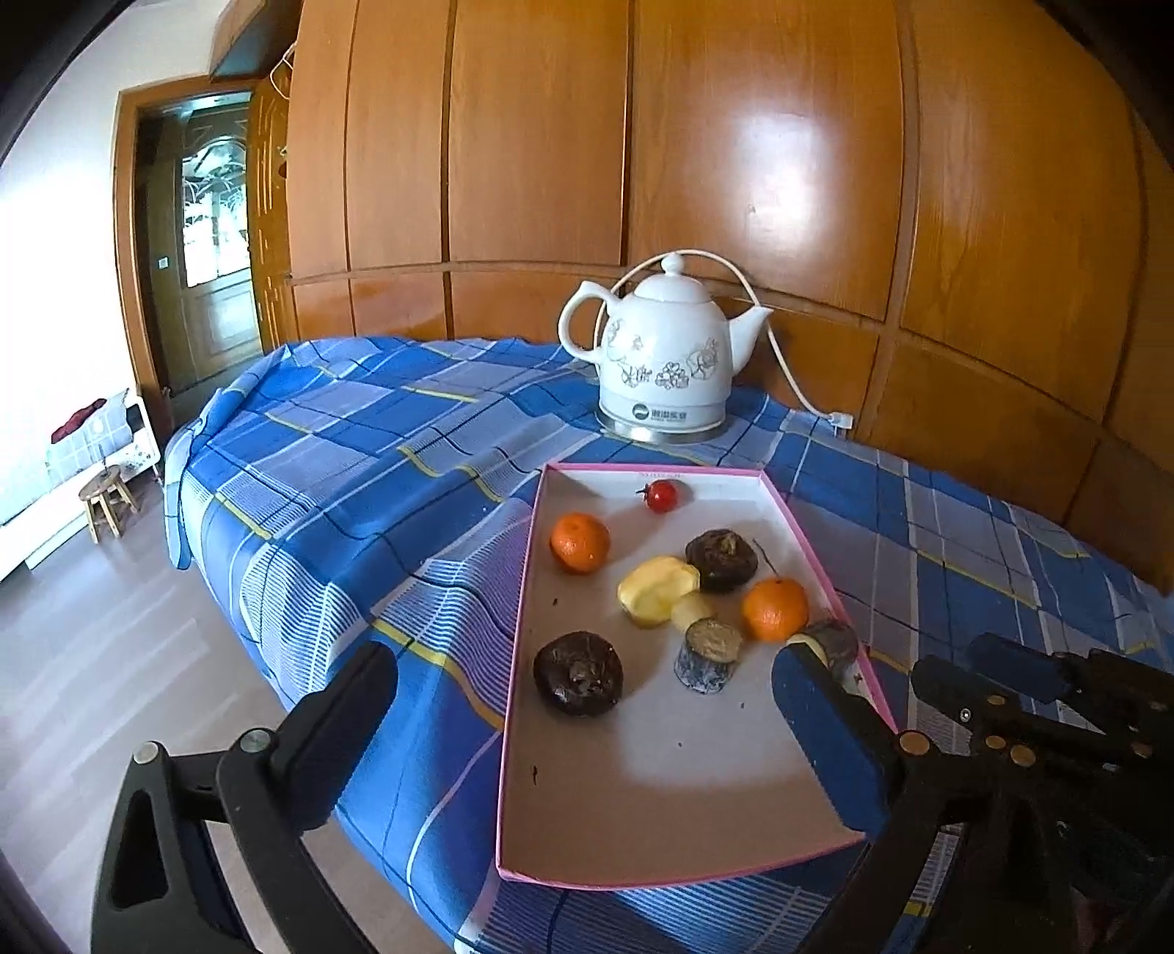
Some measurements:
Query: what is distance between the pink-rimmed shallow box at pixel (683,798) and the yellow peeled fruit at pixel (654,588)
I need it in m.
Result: They're about 0.122 meters apart.
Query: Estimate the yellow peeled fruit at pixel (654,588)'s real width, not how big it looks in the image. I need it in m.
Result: The yellow peeled fruit at pixel (654,588): about 0.033 meters.
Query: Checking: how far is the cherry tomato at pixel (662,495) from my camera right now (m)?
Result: Depth: 0.351 meters.
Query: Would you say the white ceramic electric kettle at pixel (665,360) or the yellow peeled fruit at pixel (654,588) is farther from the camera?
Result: It would be the white ceramic electric kettle.
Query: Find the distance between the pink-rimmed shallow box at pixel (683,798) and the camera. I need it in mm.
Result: I'd say 175 millimeters.
